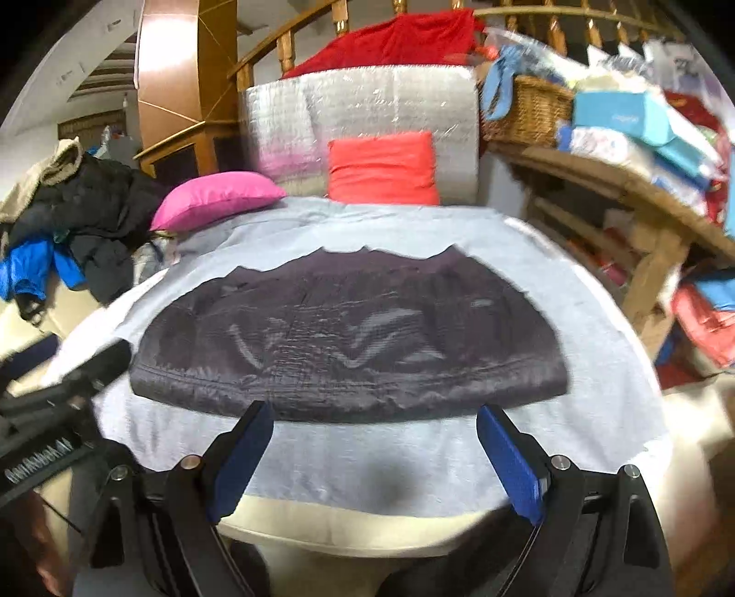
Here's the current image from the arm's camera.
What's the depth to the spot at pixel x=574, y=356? Around 29.7cm.
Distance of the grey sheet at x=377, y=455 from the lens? Around 23.7cm.
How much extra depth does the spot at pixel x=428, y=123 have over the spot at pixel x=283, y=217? Around 15.5cm.
